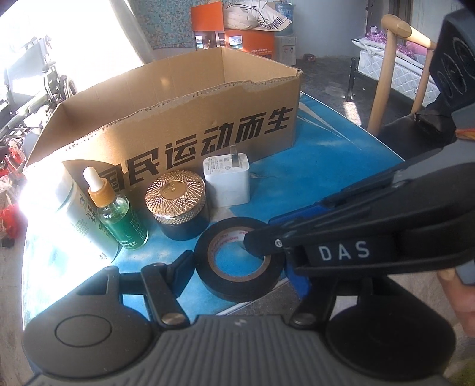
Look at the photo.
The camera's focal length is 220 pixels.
- If I exchange the positions of the black tape roll and the green dropper bottle @ column 119, row 214, which way does the green dropper bottle @ column 119, row 214 travel in this photo, right or left?
- Right.
- If you scatter-plot the objects' pixel coordinates on matplotlib's default y-up axes without inverting them, which of the black tape roll or the dark jar is plotted higher?
- The black tape roll.
- To make the green dropper bottle @ column 119, row 214's bounding box enclose the white charger as well, do you extend it on the left or right side?
- Right.
- If this image loads line by line from the top down, which of the black tape roll or the dark jar appears on screen first?
- The dark jar.
